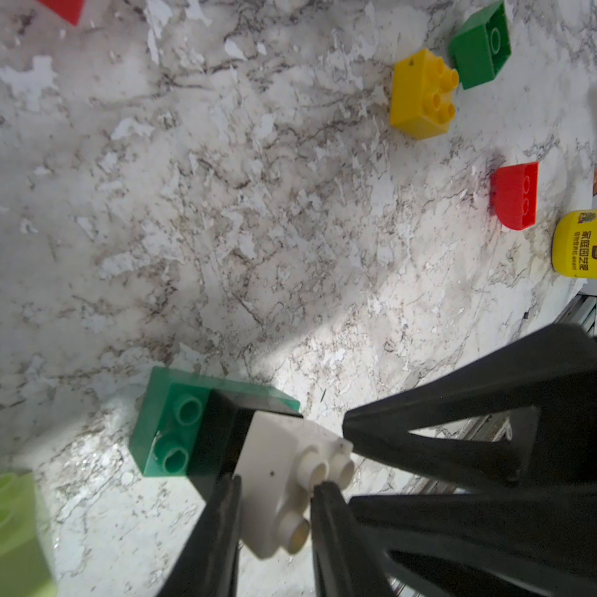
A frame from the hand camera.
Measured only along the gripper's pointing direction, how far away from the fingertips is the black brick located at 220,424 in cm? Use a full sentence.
Along the gripper's pointing direction, the black brick located at 220,424 lies ahead of the fingertips by 2.2 cm.
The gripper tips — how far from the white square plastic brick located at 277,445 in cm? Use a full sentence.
The white square plastic brick located at 277,445 sits 1.4 cm from the gripper's fingertips.
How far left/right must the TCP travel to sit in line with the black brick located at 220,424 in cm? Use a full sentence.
Lining my fingers up with the black brick located at 220,424 takes a sideways move of 1.8 cm to the left.
